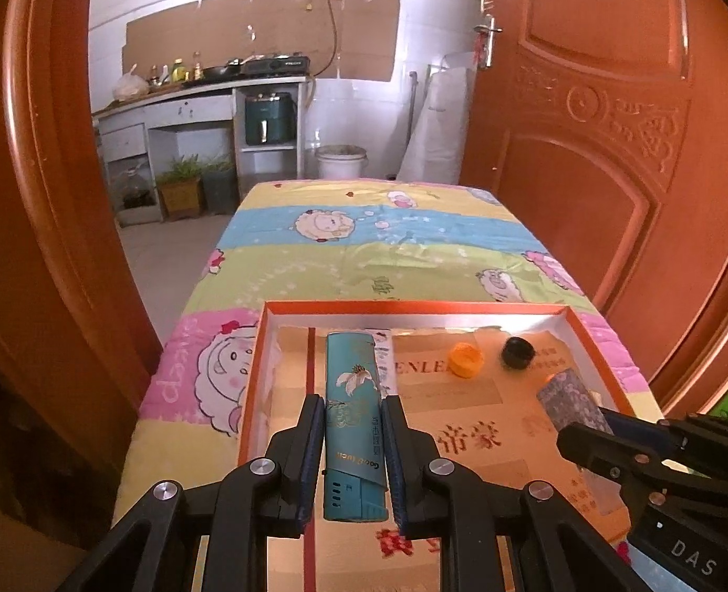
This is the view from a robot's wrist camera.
(1) I need to know: is the teal lighter at (x=351, y=423) nearer the camera than the spot at pixel (x=260, y=181) is?
1. Yes
2. No
Solution: 1
(2) Please determine how far apart the teal lighter at (x=351, y=423) and the orange-rimmed shallow box at (x=414, y=307) are.
1. 32.4 cm
2. 17.6 cm
Solution: 2
(3) Range to the orange-rimmed shallow box at (x=414, y=307)?
1. 14.9 cm
2. 28.0 cm
Solution: 2
(4) Farther one, the spot at pixel (x=140, y=430) or the spot at pixel (x=488, y=103)?
1. the spot at pixel (x=488, y=103)
2. the spot at pixel (x=140, y=430)
Solution: 1
(5) Estimate, in the real 3D scene, the distance from the spot at pixel (x=214, y=327) to the spot at pixel (x=418, y=481).
1. 25.9 cm
2. 51.4 cm
3. 13.1 cm
Solution: 1
(6) Distance of the spot at pixel (x=418, y=481) from the lens?
1. 19.3 cm
2. 7.4 cm
3. 12.0 cm
Solution: 2
